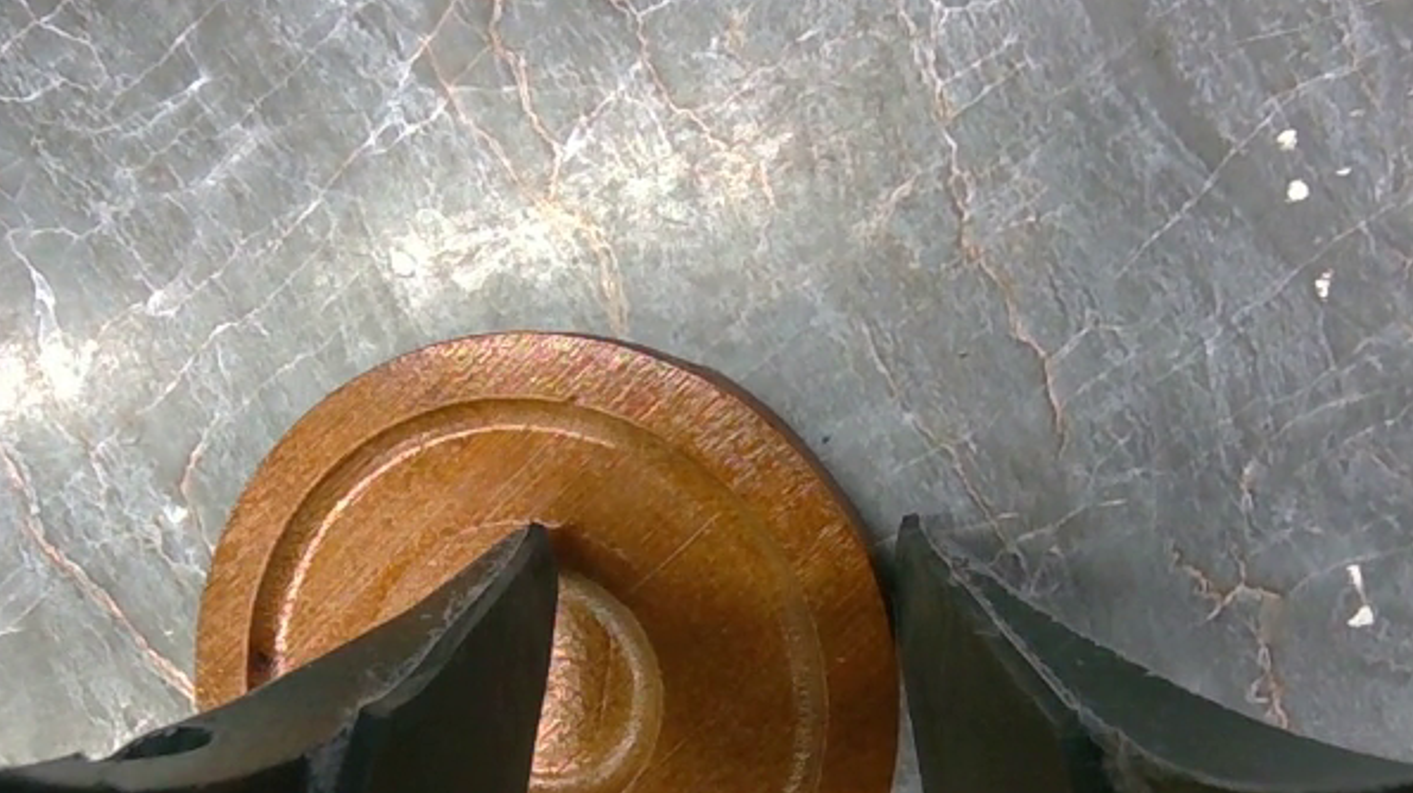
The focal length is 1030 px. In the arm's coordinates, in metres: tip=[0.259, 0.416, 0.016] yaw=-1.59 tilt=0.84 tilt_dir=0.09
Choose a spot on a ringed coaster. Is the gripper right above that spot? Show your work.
Ringed coaster: at (720, 708)
Spot straight below the gripper: (724, 546)
Gap right in the image ≈ -0.001 m
Gap up in the image ≈ -0.025 m
Image right, in the arm's axes = (cos(yaw), sin(yaw)) = (cos(-1.59), sin(-1.59)) = (-0.019, -1.000)
Image up, in the arm's axes = (-sin(yaw), cos(yaw)) = (1.000, -0.019)
Move = gap right · image right + gap up · image up = -0.001 · (-0.019, -1.000) + (-0.025) · (1.000, -0.019) = (-0.025, 0.001) m
Goal = tip + move = (0.259, 0.416) + (-0.025, 0.001) = (0.234, 0.417) m
Length of the move = √((-0.025)² + 0.001²) = 0.025 m
Lined up (within 0.02 m)? 0.025 ≥ 0.02, so no
